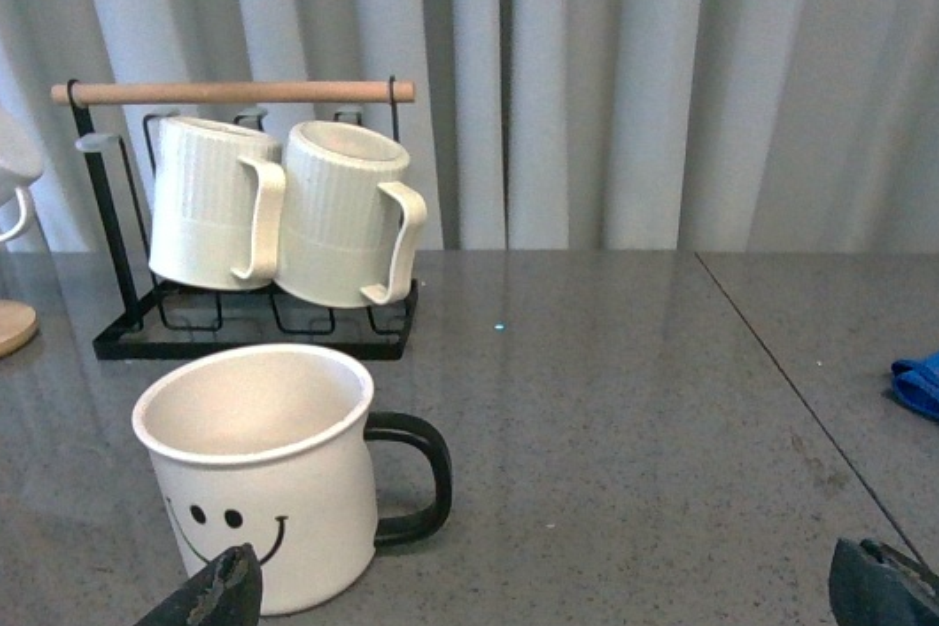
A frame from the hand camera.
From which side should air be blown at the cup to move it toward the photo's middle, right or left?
left

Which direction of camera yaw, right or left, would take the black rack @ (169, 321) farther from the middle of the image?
right

